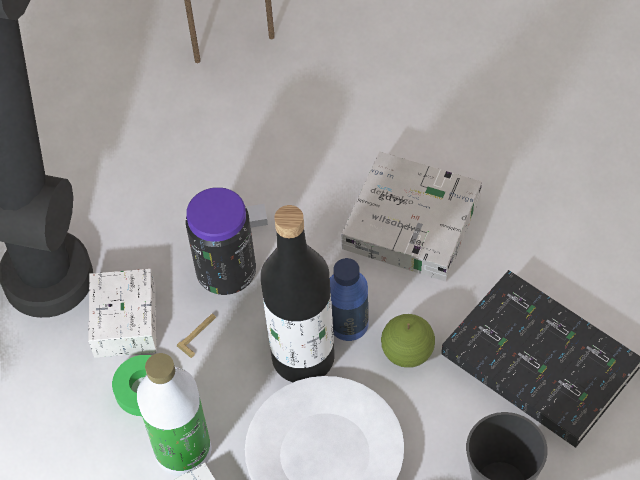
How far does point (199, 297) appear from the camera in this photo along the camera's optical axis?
1.801 metres

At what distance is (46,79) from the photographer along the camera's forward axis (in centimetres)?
199.9

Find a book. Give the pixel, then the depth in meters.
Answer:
(541, 357), 1.709 meters

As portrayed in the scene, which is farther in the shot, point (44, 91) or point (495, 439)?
point (44, 91)

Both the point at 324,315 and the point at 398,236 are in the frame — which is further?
the point at 398,236

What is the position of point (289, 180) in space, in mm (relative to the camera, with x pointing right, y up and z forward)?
(-40, 77, 1891)

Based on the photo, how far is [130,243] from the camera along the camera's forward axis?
184.8cm

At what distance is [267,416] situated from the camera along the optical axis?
5.544 ft

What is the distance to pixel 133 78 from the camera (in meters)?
1.994

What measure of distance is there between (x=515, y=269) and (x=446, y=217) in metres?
0.107

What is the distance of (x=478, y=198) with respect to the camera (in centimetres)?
185.2

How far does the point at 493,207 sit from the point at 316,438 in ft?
1.285

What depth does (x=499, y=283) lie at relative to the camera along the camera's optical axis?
1766 millimetres

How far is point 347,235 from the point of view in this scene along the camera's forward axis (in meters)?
1.800

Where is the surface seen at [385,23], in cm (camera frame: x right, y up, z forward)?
(9.1, 30.2, 203.0)

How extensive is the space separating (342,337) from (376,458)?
6.45 inches

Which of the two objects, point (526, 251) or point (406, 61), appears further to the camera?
point (406, 61)

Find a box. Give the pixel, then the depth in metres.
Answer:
[122,313], 1.743 metres

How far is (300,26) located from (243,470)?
2.203 ft
